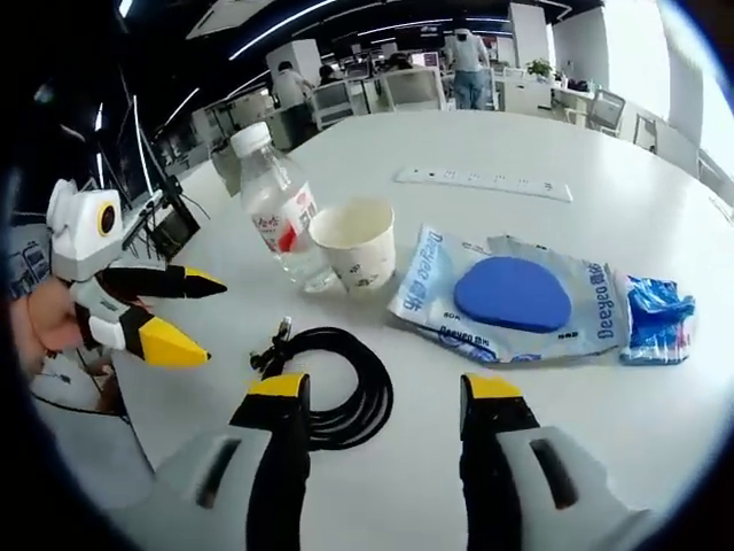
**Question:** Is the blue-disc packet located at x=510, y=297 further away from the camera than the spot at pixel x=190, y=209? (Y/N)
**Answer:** N

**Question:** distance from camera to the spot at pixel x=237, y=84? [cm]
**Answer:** about 339.4 centimeters

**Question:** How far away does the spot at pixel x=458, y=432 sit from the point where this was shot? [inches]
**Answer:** about 5.3 inches

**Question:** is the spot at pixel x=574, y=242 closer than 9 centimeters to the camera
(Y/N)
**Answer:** N

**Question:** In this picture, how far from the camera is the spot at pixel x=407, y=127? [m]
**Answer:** about 0.617 meters

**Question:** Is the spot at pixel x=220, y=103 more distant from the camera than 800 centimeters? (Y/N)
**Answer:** N

